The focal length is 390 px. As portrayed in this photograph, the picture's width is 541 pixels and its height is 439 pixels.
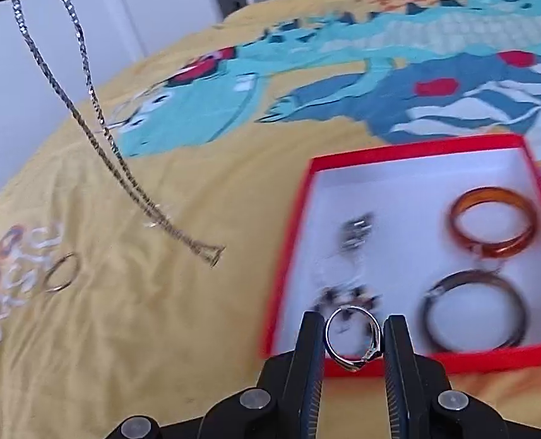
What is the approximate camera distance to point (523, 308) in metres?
0.22

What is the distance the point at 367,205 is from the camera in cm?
35.0

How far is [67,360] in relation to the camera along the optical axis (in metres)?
0.36

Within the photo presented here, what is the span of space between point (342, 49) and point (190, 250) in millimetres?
470

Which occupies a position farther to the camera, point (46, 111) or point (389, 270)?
point (46, 111)

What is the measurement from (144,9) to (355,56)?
2045 millimetres

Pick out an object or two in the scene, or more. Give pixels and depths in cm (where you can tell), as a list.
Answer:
- orange bangle (493, 222)
- red box (415, 147): 33.6 cm
- small silver ring (339, 351)
- dark bangle (475, 310)
- necklace (93, 99)
- hoop (62, 272)

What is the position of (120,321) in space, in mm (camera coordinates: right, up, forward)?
(-157, -101, 370)

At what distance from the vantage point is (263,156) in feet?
1.56

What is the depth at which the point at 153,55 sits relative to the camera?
4.205 ft

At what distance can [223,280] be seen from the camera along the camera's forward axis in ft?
1.17

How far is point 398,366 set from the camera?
8.6 centimetres

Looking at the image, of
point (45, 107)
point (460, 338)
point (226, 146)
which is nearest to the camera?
point (460, 338)

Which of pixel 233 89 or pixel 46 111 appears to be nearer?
pixel 233 89

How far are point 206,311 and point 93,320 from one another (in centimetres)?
15.3

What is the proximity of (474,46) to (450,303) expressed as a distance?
0.46 m

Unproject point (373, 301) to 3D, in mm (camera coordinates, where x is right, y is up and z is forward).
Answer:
(74, -61, 274)

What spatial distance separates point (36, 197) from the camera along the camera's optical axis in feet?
2.36
